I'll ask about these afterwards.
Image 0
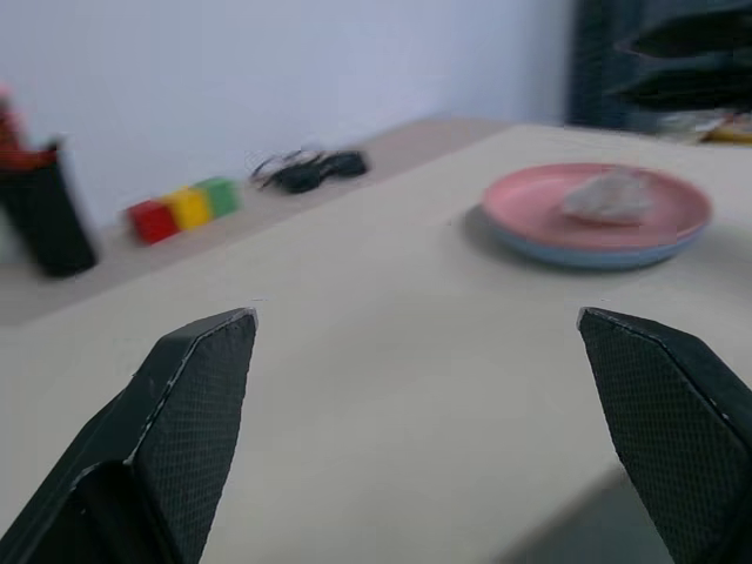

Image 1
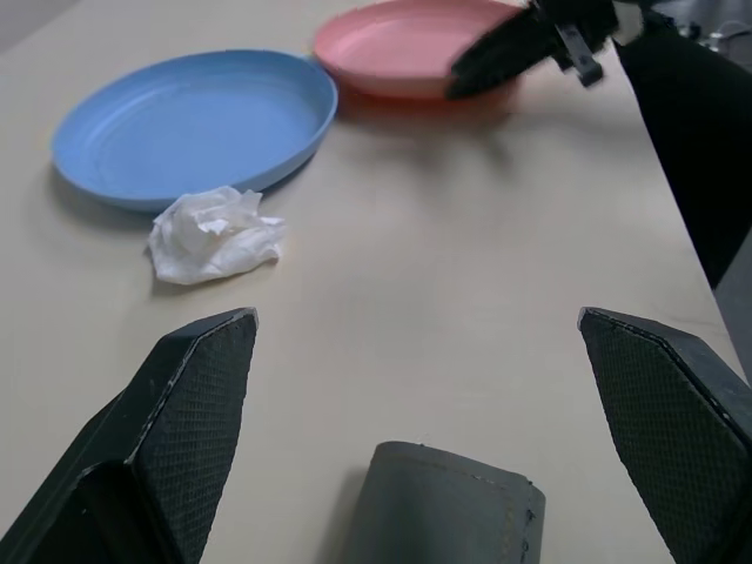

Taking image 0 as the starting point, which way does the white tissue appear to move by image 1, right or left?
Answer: left
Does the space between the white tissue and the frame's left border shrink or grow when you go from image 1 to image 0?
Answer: grow
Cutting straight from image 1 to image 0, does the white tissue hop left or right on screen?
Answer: right
